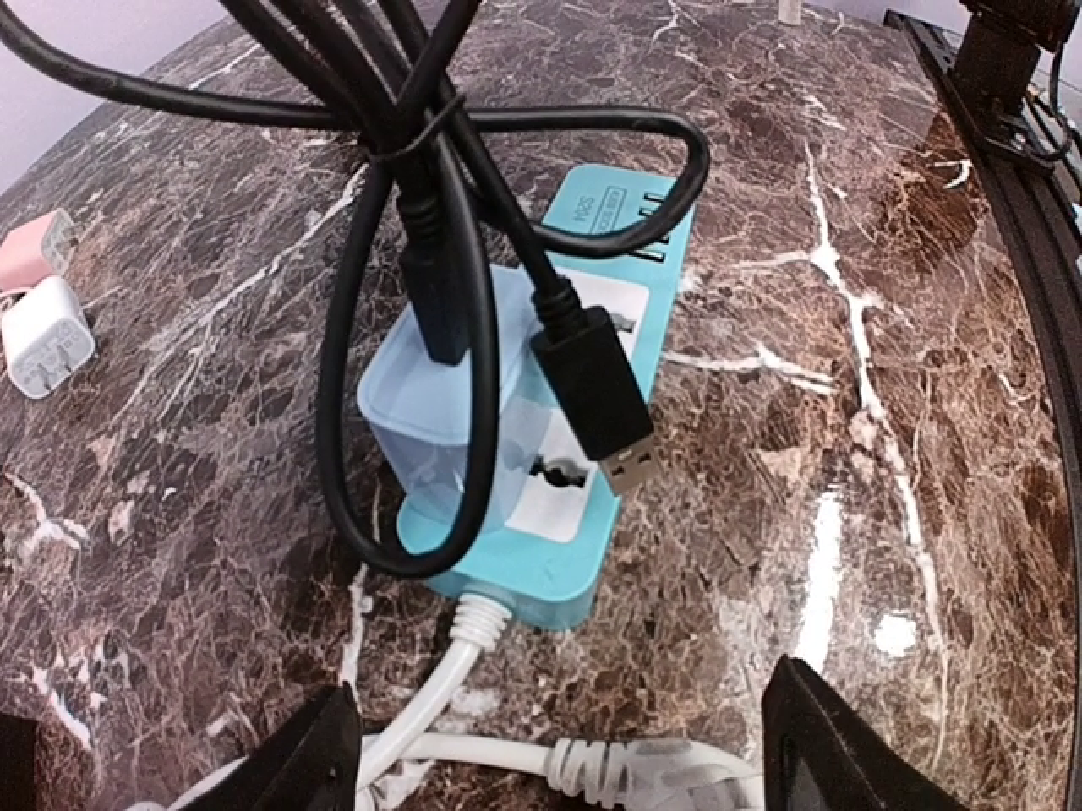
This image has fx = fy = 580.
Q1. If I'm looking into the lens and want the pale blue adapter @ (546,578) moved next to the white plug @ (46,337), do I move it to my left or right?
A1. right

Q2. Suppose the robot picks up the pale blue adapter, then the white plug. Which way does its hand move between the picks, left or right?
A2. left

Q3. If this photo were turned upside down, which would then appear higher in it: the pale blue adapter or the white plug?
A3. the pale blue adapter

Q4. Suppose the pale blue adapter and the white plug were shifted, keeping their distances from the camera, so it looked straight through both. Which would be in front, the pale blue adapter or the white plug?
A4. the pale blue adapter

